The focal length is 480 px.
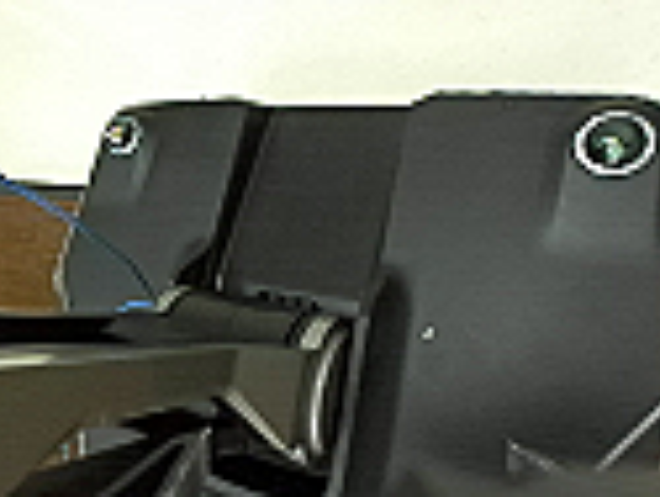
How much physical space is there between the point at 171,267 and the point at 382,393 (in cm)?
27.3

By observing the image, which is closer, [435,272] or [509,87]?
[435,272]

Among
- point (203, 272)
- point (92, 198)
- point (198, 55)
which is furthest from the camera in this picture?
point (198, 55)

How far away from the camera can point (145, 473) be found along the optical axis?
0.124m

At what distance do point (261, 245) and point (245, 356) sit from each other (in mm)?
253

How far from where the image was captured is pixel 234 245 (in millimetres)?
545

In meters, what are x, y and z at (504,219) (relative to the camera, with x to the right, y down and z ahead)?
(0.150, -0.025, 0.432)

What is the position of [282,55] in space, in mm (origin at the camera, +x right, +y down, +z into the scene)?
(-87, -352, 862)

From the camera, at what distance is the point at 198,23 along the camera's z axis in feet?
3.072

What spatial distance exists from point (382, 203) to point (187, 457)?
15.79 inches

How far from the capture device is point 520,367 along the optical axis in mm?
402

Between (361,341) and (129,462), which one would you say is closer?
(129,462)

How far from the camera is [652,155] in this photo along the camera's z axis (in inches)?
15.98

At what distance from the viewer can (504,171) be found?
1.446 feet

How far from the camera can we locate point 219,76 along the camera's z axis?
90.1cm

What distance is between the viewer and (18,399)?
15.3cm

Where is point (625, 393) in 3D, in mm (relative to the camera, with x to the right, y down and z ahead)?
(220, 109, 379)

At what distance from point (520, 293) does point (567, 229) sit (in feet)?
0.214

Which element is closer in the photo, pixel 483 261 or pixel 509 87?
pixel 483 261

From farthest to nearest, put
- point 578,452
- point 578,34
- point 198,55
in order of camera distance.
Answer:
point 198,55 > point 578,34 > point 578,452

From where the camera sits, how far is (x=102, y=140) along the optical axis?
0.615 metres

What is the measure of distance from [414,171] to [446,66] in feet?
1.248

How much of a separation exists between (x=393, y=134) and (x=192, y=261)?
10.26 inches
